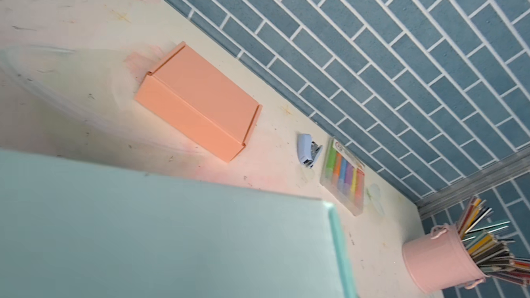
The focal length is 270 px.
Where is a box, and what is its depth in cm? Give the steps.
Position in the image: (185, 91)
Edge pixels: (155, 67), (247, 140)
Size in pixels = √((247 - 155)² + (140 - 67)²) = 117 px
True size ≈ 15.1 cm
Distance from the camera = focal length × true size / size in pixels = 270 × 15.1 / 117 = 34.8 cm
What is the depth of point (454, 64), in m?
0.547
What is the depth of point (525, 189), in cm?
61.6
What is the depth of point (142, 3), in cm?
46.7
